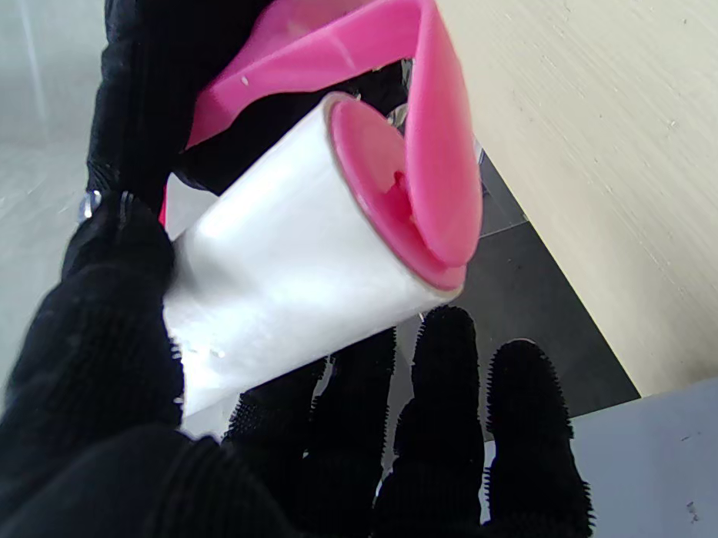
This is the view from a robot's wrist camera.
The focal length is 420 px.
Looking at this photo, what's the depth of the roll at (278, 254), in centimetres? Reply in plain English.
The roll at (278, 254) is at a depth of 8 cm.
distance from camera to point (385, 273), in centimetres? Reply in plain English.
The estimated depth of point (385, 273) from the camera is 8 cm.
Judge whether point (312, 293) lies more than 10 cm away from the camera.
No
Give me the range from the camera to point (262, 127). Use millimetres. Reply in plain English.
Point (262, 127) is at a depth of 137 mm.
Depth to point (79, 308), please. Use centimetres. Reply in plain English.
Point (79, 308) sits 6 cm from the camera.
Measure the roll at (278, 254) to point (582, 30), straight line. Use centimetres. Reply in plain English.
Going straight from the roll at (278, 254) to point (582, 30) covers 32 cm.
